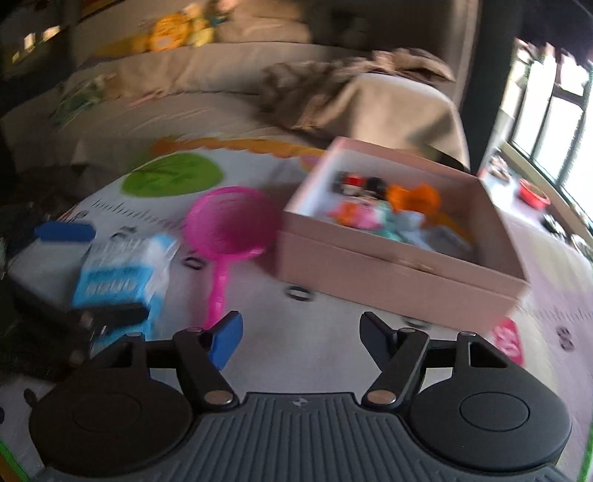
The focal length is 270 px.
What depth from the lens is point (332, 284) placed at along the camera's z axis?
21.6 centimetres

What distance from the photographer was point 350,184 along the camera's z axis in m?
0.332

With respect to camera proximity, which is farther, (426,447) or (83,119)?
(83,119)

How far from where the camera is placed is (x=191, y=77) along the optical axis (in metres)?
1.149

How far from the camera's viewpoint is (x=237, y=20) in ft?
3.194

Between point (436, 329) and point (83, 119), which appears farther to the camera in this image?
point (83, 119)

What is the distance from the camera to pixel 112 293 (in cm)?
15.5

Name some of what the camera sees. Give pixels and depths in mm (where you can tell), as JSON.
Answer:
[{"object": "box", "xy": [393, 274], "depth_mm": 190}, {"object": "rumpled blanket", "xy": [334, 78], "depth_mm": 583}, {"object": "red bowl", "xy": [534, 193]}, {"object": "net", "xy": [230, 226]}]

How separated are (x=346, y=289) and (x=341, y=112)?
0.522 metres

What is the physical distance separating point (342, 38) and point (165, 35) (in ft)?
3.341

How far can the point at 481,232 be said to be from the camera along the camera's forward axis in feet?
0.854

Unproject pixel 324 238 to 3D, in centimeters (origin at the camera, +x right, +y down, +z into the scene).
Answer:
(1.8, -0.8, 19.2)

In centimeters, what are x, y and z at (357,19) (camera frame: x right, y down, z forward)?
(27.2, -108.0, 93.6)

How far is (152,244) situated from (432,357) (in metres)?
0.207

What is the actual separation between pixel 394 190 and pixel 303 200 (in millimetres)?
147

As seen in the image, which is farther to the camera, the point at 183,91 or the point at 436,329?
the point at 183,91

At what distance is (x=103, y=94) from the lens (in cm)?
115.3

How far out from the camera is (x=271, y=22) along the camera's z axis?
970 millimetres
